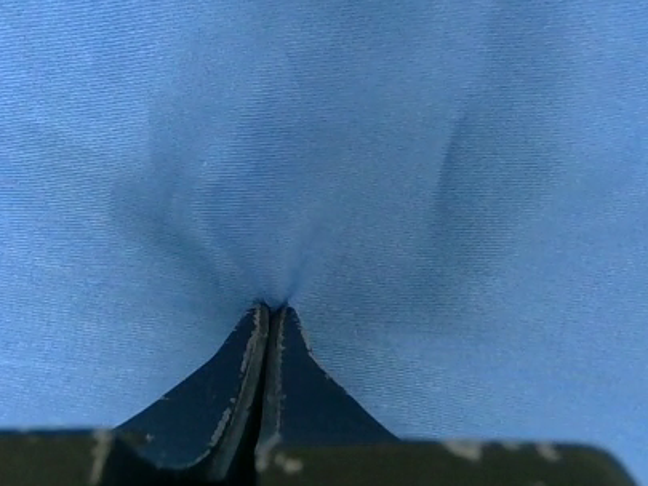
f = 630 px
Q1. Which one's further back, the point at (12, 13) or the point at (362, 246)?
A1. the point at (362, 246)

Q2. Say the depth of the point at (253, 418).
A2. around 8.6 cm

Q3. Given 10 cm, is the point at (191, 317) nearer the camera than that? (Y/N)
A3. N

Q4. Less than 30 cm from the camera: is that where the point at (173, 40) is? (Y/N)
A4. Y

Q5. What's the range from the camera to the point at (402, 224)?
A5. around 14.0 cm

